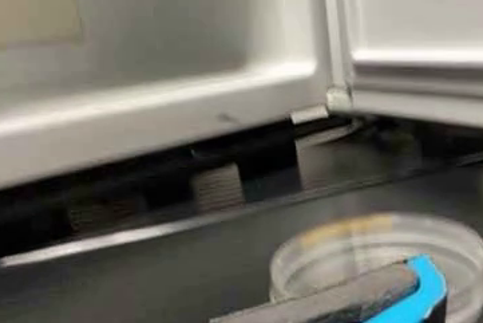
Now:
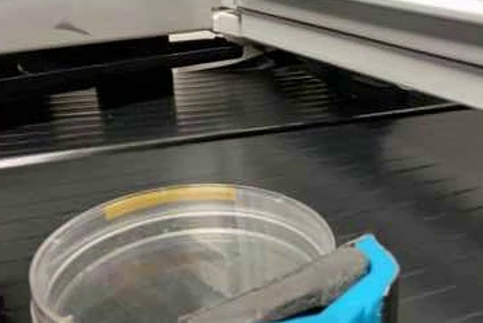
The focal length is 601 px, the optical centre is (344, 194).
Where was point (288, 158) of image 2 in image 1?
[403, 200]
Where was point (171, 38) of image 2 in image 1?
[294, 117]
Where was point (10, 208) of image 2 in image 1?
[196, 251]
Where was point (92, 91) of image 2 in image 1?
[235, 169]
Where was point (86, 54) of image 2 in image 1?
[232, 137]
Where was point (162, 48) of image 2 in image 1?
[288, 128]
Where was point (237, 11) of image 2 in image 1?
[348, 90]
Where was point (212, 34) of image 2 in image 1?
[326, 110]
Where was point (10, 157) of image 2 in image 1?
[186, 219]
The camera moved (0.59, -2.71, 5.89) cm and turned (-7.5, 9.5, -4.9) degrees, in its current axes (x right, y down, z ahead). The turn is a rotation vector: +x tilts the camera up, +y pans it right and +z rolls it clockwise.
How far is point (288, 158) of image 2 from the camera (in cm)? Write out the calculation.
Match in image 1: (403, 200)
Lens distortion: small
Corrected for the turn = (403, 200) rotated by (7.5, -9.5, 4.9) degrees = (306, 122)
Parallax in y = 122 - 158 = -36 px
Pixels from centre = 122 - 194 = -72 px
Depth = (focal length * move down - pixels from centre * move ahead) / parallax = (601 * (-2.71) - (-72) * 5.89) / (-36) = (-1628.71 - (-424.08)) / (-36) = -1204.63 / (-36) = 33.5 cm
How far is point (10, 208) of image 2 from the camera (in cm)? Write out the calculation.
Match in image 1: (196, 251)
Lens distortion: small
Corrected for the turn = (196, 251) rotated by (7.5, -9.5, 4.9) degrees = (84, 155)
Parallax in x = 84 - 10 = 74 px
Pixels from centre = 84 - 344 = -260 px
Depth = (focal length * move right - pixels from centre * move ahead) / parallax = (601 * 0.59 - (-260) * 5.89) / 74 = (354.59 - (-1531.4)) / 74 = 1885.99 / 74 = 25.5 cm
